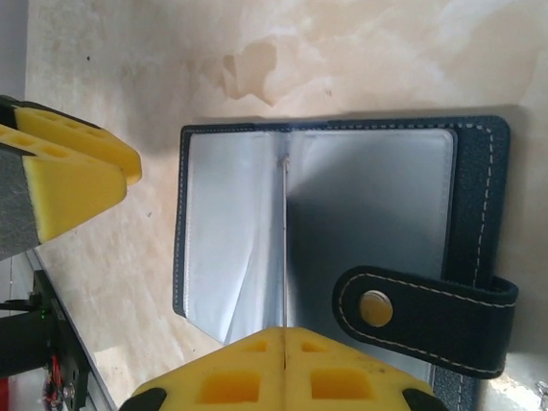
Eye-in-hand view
Prompt: how far away is the card holder at pixel (370,201) from the surface at (467,78)
(Unit: mm) Digits only.
Response: 44

Prompt: camera to the card holder at pixel (370,201) distance pls
(Unit: mm) Digits only.
Response: 120

Prompt: Is the surface at (186,41) nearer to the camera than the surface at (382,151), or the other way round?
Response: surface at (382,151)

Prompt: I want the one farther from the camera, the surface at (276,176) or the surface at (490,251).
Response: surface at (276,176)

Prompt: how far away is the surface at (467,78) from the camera in this shot
(Unit: mm) Digits only.
Response: 102

Prompt: how far away is the surface at (118,250) from the camera in this shot
(Unit: mm) Digits only.
Response: 299

Prompt: I'd like the distance from the camera to the surface at (352,132). (Unit: mm) Digits only.
Response: 125

